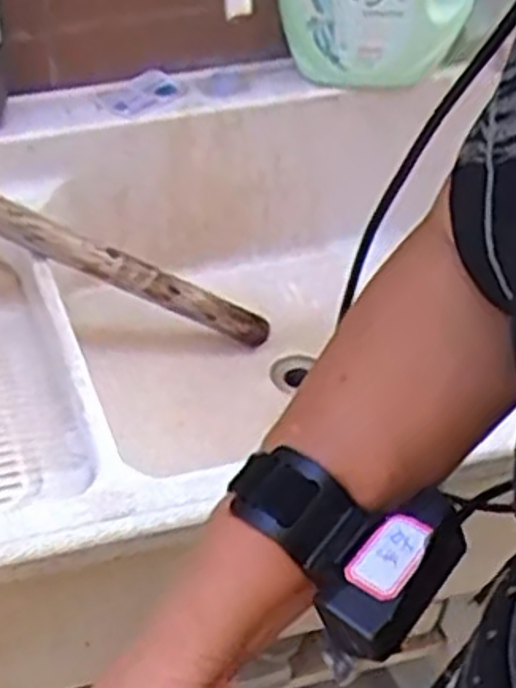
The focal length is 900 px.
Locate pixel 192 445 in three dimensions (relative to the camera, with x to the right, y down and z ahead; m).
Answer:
(-0.066, 0.104, 0.918)

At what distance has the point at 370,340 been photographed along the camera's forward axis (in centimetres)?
38.6

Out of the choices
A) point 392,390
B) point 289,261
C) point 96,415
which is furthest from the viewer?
point 289,261

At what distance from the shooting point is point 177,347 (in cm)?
101.2

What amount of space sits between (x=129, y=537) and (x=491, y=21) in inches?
29.03

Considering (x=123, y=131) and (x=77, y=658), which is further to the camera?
(x=123, y=131)

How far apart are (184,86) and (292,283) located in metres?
0.242

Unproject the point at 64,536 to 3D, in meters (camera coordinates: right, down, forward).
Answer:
(-0.120, 0.118, 0.542)

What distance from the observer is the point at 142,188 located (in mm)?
1007

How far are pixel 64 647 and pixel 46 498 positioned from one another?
144 mm

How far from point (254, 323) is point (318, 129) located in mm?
213

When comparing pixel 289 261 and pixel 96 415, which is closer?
pixel 96 415

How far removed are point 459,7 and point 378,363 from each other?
74.4 centimetres

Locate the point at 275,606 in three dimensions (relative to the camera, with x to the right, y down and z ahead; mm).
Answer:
(8, 107, 362)

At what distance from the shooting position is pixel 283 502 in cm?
36.1

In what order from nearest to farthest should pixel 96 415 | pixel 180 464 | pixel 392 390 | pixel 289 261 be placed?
pixel 392 390
pixel 96 415
pixel 180 464
pixel 289 261

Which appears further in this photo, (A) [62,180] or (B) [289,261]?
(B) [289,261]

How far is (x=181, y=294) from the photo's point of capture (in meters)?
0.966

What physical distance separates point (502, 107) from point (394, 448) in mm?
128

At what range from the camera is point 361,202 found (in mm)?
1093

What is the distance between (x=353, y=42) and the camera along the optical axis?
100.4 cm

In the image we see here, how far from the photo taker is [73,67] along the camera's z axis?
3.193 feet

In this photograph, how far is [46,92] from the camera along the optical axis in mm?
971
